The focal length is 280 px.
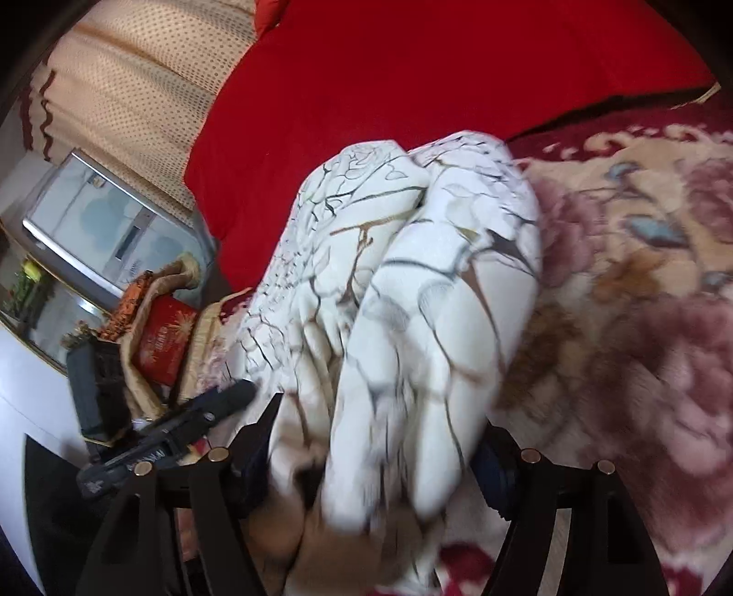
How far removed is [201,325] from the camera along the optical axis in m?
0.799

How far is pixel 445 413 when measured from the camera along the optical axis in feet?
0.229

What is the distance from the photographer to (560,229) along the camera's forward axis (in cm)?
15.0

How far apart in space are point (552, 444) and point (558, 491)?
0.192 ft

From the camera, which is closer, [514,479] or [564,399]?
[514,479]

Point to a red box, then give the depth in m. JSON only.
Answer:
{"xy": [161, 339], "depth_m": 0.703}

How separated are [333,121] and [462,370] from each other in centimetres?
47.0

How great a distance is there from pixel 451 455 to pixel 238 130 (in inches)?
29.19

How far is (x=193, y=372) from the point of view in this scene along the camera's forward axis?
2.429ft

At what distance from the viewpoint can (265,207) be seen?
0.572 m

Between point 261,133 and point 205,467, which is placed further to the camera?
point 261,133

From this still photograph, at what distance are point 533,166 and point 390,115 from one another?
23.2 centimetres

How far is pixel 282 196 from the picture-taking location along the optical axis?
523 mm

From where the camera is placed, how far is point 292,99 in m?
0.391

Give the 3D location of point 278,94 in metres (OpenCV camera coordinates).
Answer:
(-0.185, -0.450, 0.397)

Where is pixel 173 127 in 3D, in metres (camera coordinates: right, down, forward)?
(-0.750, -0.736, 0.663)

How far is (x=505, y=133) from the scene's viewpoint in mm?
247

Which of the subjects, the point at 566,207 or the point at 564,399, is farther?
the point at 566,207
